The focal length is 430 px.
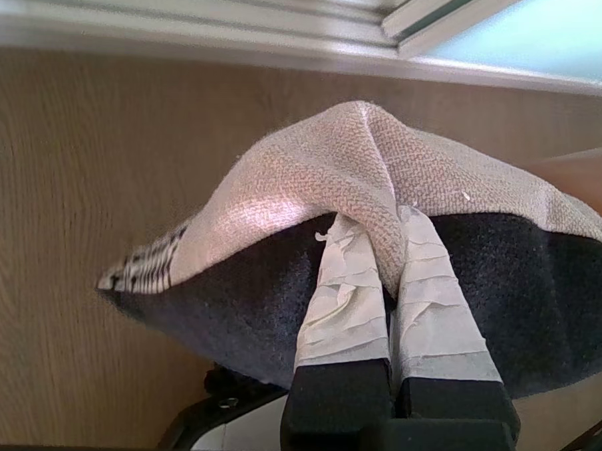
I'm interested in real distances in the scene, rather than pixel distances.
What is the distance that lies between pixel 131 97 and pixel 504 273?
0.645 metres

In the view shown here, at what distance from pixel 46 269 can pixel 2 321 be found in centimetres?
8.0

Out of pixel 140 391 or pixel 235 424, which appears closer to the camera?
pixel 235 424

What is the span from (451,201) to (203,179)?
61.4cm

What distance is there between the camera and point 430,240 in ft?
0.369

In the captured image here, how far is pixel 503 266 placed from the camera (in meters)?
0.145

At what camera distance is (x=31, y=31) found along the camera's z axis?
1.883 feet

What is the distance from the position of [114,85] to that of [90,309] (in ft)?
1.062

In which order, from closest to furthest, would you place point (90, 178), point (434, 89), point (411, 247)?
point (411, 247), point (90, 178), point (434, 89)

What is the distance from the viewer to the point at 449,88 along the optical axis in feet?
3.230

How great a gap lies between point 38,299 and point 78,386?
5.20 inches

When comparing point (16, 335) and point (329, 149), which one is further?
point (16, 335)

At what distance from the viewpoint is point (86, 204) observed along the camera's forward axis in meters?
0.632

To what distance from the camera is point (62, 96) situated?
62.3 centimetres

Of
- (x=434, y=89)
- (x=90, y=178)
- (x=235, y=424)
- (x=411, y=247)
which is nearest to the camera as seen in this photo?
(x=411, y=247)

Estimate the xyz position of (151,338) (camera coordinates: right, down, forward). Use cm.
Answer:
(-22.2, 17.0, 66.5)

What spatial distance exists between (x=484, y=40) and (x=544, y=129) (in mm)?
579

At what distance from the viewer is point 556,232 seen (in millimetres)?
155

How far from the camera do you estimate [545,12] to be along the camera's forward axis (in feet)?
2.144

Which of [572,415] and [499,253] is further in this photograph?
[572,415]

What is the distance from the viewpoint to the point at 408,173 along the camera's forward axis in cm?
13.7

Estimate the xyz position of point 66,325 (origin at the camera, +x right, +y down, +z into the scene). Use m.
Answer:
(-0.318, 0.138, 0.613)

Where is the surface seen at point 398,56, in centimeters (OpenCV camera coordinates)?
(17.9, -30.9, 78.0)
